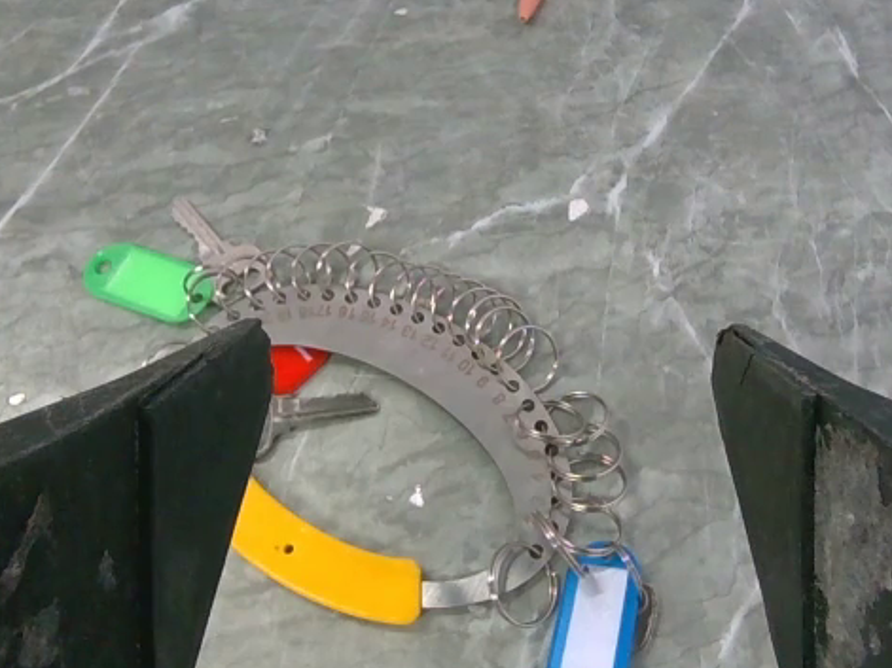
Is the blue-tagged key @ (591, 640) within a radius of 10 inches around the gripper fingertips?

Yes.

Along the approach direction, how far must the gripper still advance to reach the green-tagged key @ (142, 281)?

2.9 inches.

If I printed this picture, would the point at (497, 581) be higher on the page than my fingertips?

No.

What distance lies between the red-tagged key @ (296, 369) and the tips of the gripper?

4.9 inches.

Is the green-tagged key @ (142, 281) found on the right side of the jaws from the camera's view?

No.

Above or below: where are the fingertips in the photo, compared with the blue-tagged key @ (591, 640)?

Above.

